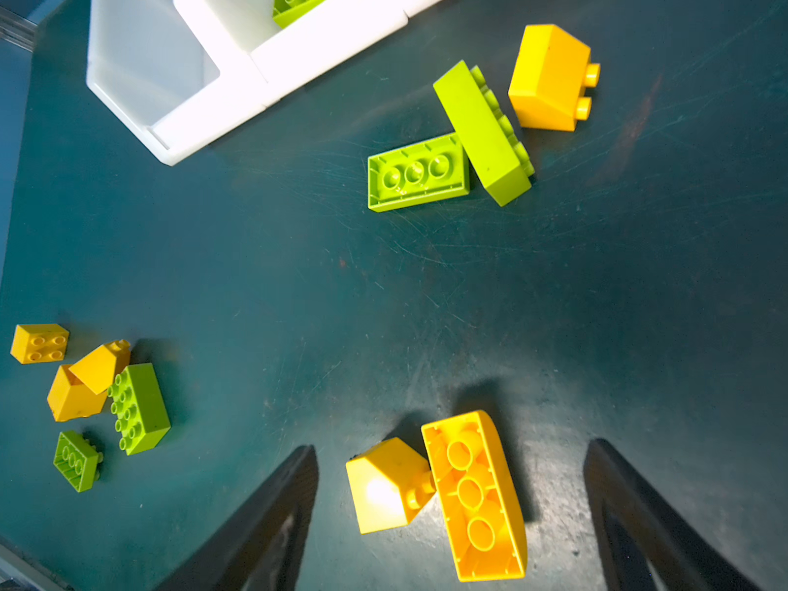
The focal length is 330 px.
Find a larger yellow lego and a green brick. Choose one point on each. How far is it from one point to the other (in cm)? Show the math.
Larger yellow lego: at (464, 444), depth ≈ 16.2 cm
Green brick: at (497, 152), depth ≈ 16.0 cm
Difference across the image ≈ 13.3 cm
Depth difference = 16.2 - 16.0 = 0.2 cm
Distance = sqrt(difference across the image^2 + depth difference^2) = sqrt(13.3^2 + 0.2^2) = 13.3 cm
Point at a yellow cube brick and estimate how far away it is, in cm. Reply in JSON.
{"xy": [73, 401], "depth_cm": 31.8}
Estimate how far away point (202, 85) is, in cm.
31.4
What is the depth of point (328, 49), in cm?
21.3
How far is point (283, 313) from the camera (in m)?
0.246
